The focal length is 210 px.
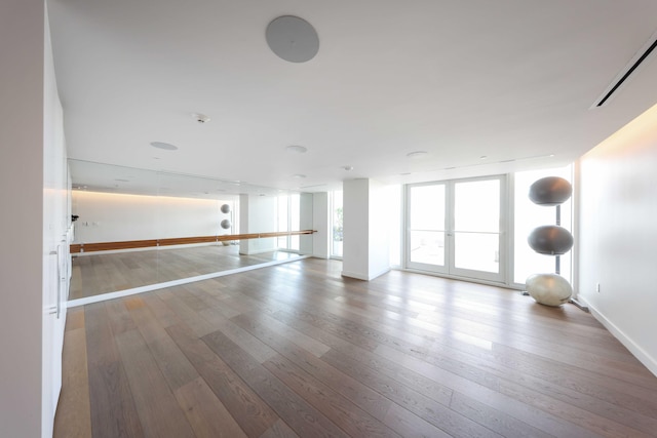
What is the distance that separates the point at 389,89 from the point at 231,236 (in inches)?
214

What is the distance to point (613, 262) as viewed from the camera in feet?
9.33

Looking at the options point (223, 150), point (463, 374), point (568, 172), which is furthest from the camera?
point (568, 172)

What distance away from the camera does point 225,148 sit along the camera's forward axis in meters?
3.04

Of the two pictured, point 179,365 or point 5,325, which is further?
point 179,365

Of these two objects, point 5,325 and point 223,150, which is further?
point 223,150

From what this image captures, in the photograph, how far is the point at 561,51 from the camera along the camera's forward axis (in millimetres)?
1268

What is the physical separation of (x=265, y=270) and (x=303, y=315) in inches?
123

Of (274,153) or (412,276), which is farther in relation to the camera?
(412,276)

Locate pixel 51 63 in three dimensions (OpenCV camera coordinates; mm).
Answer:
(-1653, -932, 1248)

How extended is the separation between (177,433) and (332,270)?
4738 millimetres

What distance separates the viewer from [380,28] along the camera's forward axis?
3.64ft

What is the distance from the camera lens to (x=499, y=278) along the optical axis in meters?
4.76

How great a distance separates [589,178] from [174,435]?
6187 mm

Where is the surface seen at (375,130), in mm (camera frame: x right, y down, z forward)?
(536, -1013, 2396)

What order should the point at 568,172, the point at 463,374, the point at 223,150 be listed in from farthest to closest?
the point at 568,172, the point at 223,150, the point at 463,374

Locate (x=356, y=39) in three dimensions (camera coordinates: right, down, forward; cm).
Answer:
(16, -101, 118)

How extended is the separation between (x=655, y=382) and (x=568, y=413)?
4.02ft

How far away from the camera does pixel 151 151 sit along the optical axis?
3260 mm

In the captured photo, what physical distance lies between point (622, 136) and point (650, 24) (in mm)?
2643

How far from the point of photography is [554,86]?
1592 millimetres

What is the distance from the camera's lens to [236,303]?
3.70m

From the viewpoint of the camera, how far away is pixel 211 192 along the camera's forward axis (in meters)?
6.27
